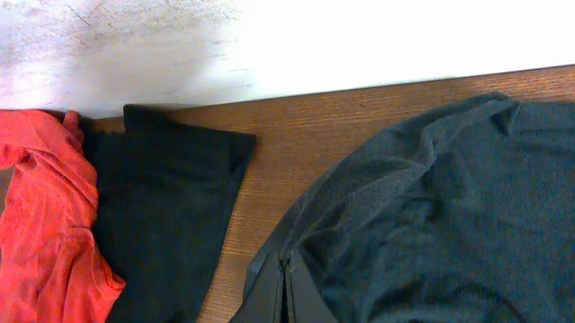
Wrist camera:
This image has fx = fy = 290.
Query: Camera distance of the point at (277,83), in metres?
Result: approx. 0.257 m
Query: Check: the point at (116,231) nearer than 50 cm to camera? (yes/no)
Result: yes
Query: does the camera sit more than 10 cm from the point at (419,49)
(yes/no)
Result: yes
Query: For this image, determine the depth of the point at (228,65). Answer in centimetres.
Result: approx. 23.1 cm
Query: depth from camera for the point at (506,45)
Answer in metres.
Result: approx. 0.191 m
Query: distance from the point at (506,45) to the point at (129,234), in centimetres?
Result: approx. 35.2 cm
